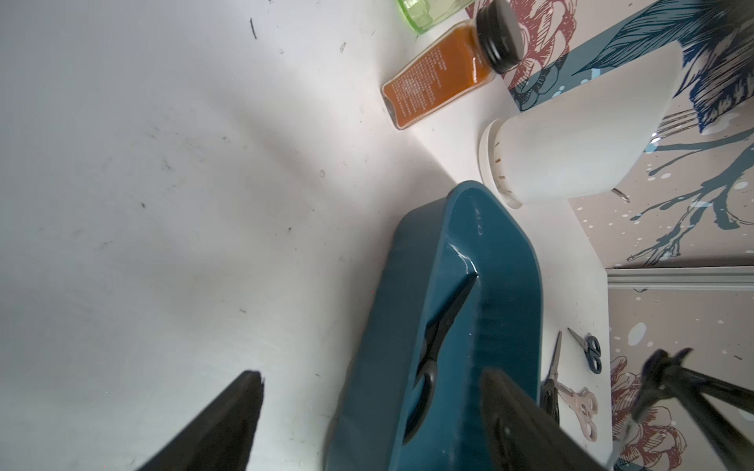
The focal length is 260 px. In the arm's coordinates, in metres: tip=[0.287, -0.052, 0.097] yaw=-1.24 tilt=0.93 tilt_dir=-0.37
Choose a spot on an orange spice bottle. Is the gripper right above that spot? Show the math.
Orange spice bottle: pixel (477, 51)
Spot straight below the gripper: (279, 341)
Offset right in the image: about 0.092 m
Offset up in the image: about 0.182 m
Image right, in the arm's axes = (cos(yaw), sin(yaw)) = (cos(-1.24), sin(-1.24)) = (0.325, -0.946)
Image up, in the arm's axes = (-sin(yaw), cos(yaw)) = (0.946, 0.325)
Move = offset right * image right + offset up * image up = 0.092 * (0.325, -0.946) + 0.182 * (0.946, 0.325) = (0.202, -0.028) m
Target = tip + move = (0.287, -0.052) + (0.202, -0.028) = (0.489, -0.080) m
Distance to move = sqrt(0.202^2 + (-0.028)^2) = 0.204 m
Lined up (within 0.02 m)? 0.204 >= 0.02, so no
